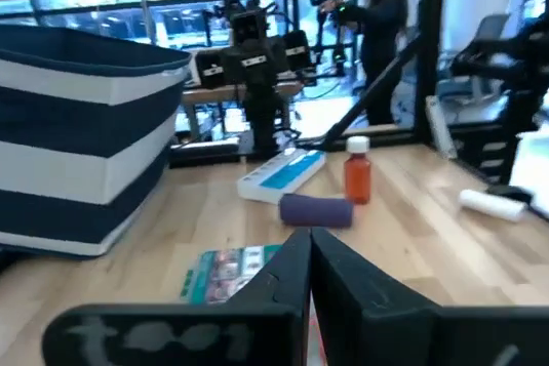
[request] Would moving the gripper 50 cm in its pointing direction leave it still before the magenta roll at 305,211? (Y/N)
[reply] N
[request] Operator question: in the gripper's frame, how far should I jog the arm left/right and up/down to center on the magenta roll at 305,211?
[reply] right: 2.3 cm, down: 14.6 cm
